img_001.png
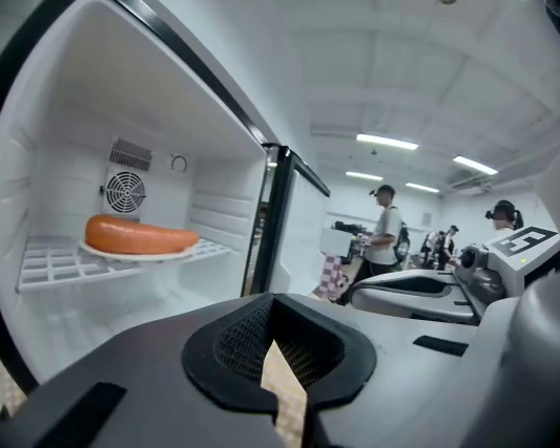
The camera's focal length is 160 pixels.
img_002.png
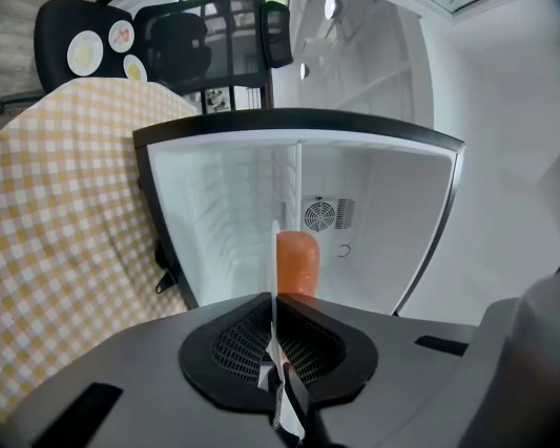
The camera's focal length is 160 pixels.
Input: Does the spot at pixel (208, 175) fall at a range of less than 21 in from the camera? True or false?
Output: True.
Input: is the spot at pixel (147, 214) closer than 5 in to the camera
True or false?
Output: False.
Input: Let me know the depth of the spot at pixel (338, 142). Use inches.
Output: 6.9 in.
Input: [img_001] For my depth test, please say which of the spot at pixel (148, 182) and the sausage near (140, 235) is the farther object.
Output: The spot at pixel (148, 182).
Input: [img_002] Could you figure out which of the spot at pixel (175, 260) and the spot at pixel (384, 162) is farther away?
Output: The spot at pixel (384, 162).
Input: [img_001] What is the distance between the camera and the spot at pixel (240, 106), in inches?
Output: 8.3 in.
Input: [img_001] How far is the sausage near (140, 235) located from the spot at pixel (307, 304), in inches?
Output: 8.6 in.
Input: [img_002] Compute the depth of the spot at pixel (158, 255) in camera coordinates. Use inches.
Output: 8.6 in.
